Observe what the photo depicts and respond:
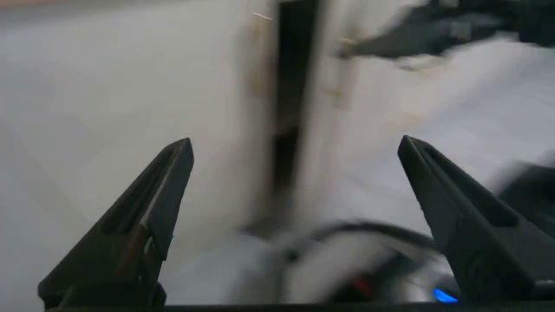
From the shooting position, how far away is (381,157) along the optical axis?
116.3 cm

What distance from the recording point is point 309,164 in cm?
82.8

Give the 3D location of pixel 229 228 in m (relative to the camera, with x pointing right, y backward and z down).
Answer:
(-0.138, -0.807, 0.197)

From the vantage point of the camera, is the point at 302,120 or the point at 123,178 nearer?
the point at 123,178

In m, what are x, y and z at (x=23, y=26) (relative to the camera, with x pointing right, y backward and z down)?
(-0.244, -0.268, -0.128)

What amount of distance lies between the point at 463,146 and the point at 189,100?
1226 mm

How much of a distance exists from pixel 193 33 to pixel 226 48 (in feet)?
0.190

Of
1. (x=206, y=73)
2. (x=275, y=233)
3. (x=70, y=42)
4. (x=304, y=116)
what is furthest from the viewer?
(x=275, y=233)

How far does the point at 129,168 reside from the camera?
455 mm

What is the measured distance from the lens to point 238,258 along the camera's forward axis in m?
0.831

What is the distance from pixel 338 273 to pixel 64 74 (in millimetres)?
609

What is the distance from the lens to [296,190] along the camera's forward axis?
911 mm

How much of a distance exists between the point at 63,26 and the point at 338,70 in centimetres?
49.3

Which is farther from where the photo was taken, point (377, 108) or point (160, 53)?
point (377, 108)

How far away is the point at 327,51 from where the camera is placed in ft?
1.841

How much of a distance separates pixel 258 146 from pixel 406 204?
69.3 cm

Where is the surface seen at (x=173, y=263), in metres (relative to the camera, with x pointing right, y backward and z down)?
(-0.282, -0.756, 0.282)

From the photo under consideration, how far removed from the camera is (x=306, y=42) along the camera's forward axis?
1.676ft

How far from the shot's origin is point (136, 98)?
38.5cm

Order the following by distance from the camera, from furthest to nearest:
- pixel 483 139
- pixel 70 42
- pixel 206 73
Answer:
1. pixel 483 139
2. pixel 206 73
3. pixel 70 42

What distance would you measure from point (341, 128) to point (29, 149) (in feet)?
2.195

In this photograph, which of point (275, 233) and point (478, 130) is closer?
point (275, 233)

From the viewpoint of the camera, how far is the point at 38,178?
1.225 feet
